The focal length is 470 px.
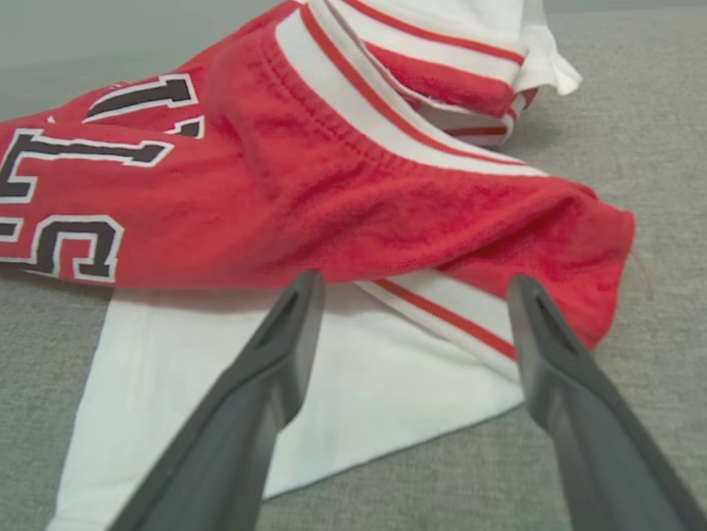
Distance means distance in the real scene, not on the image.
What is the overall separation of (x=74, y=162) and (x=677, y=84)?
25.2cm

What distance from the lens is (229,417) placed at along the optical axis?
0.247 feet

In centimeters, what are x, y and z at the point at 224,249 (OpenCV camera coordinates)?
(-3.6, -0.5, 14.1)

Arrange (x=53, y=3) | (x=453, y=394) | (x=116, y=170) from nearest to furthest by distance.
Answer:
(x=453, y=394) → (x=116, y=170) → (x=53, y=3)

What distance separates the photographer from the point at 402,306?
0.451 ft

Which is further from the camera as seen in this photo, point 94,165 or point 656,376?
point 94,165

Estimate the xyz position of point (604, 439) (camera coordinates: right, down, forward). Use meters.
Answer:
(0.036, 0.025, 0.064)

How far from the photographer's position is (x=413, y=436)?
11.7 centimetres

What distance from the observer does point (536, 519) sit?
3.93 inches

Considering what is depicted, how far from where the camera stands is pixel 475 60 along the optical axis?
15.9 centimetres

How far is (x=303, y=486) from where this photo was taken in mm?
117

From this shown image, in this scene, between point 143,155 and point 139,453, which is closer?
point 139,453

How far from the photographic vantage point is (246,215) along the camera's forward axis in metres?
0.14

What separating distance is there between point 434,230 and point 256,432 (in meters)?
0.07

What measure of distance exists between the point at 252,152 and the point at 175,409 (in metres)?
0.08

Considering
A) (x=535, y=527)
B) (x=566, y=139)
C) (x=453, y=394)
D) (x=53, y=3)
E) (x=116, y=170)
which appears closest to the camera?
(x=535, y=527)

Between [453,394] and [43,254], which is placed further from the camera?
[43,254]

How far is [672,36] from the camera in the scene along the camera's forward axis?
0.810ft

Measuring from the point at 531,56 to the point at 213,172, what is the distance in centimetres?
11.7

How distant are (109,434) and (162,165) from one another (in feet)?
0.26

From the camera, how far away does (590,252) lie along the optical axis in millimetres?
121

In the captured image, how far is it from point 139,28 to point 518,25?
0.71 meters

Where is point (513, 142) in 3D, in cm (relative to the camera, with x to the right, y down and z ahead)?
(6.7, -5.2, 19.2)
